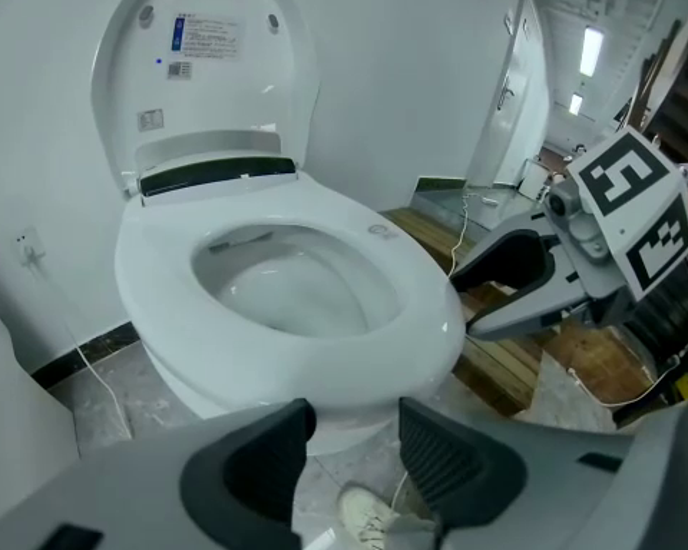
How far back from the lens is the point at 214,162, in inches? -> Roughly 13.3 inches from the viewpoint.
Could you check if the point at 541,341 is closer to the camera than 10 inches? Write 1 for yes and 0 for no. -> 0
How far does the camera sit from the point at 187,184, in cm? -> It's about 30.4 centimetres away.
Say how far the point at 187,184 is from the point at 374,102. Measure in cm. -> Around 74.5 centimetres.
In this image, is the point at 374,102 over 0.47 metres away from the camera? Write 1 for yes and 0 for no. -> 1
